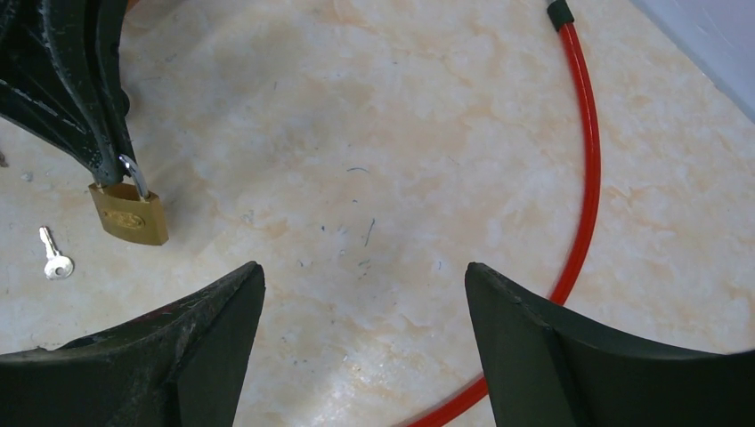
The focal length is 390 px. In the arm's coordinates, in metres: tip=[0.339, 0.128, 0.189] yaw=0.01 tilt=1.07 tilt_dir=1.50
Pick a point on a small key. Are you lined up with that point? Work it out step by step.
Small key: pixel (54, 254)
Spot straight below the gripper: (340, 282)
Offset right in the picture ≈ -0.221 m
Offset up in the picture ≈ 0.019 m
Picture right, in the arm's axes = (cos(yaw), sin(yaw)) = (cos(0.01), sin(0.01)) = (1.000, 0.010)
Picture up, in the arm's axes = (-sin(yaw), cos(yaw)) = (-0.010, 1.000)
Move = offset right × picture right + offset up × picture up = -0.221 × (1.000, 0.010) + 0.019 × (-0.010, 1.000) = (-0.221, 0.017) m
Goal = tip + move = (0.339, 0.128) + (-0.221, 0.017) = (0.118, 0.145) m
Distance to move = √((-0.221)² + 0.017²) = 0.222 m
Lined up (within 0.02 m)? 0.222 ≥ 0.02, so no
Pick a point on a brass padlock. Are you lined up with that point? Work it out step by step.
Brass padlock: pixel (130, 213)
Spot straight below the gripper: (340, 282)
Offset right in the picture ≈ -0.148 m
Offset up in the picture ≈ 0.043 m
Picture right, in the arm's axes = (cos(yaw), sin(yaw)) = (cos(0.01), sin(0.01)) = (1.000, 0.010)
Picture up, in the arm's axes = (-sin(yaw), cos(yaw)) = (-0.010, 1.000)
Move = offset right × picture right + offset up × picture up = -0.148 × (1.000, 0.010) + 0.043 × (-0.010, 1.000) = (-0.148, 0.042) m
Goal = tip + move = (0.339, 0.128) + (-0.148, 0.042) = (0.191, 0.170) m
Distance to move = √((-0.148)² + 0.042²) = 0.154 m
Lined up (within 0.02 m)? 0.154 ≥ 0.02, so no
